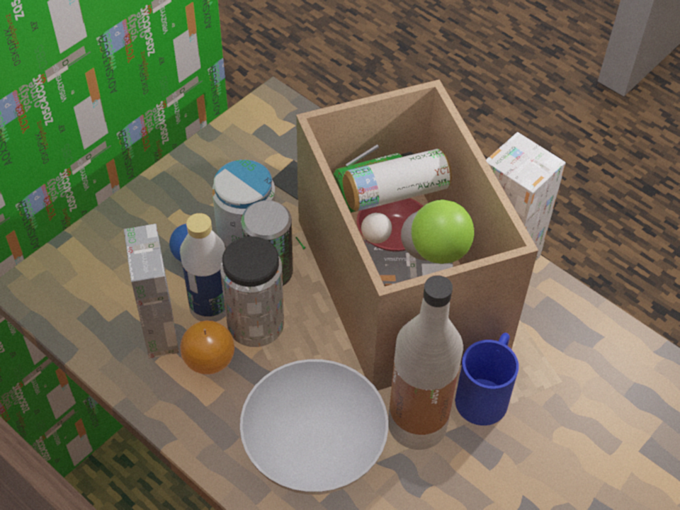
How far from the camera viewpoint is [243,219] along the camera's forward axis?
1.45m

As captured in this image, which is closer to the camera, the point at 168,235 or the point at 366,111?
the point at 366,111

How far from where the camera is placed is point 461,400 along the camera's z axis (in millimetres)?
1389

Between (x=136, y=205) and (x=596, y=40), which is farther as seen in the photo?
(x=596, y=40)

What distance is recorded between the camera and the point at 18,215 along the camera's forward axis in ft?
5.57

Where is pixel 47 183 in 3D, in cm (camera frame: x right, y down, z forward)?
(-45.1, -11.1, 170.6)

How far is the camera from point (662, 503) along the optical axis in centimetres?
134.5

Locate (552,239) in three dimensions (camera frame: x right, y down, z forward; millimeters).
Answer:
(515, -37, 2670)

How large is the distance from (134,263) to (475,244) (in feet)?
1.48

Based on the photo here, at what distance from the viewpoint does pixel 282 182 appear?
163.9 centimetres

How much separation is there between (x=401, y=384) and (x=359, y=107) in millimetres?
380

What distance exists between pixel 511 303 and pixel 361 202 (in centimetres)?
22.6

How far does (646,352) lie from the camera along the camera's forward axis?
4.838ft

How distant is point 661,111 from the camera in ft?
9.63

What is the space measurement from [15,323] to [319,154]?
481mm

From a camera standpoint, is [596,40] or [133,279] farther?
[596,40]

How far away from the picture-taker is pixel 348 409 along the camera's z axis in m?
1.40

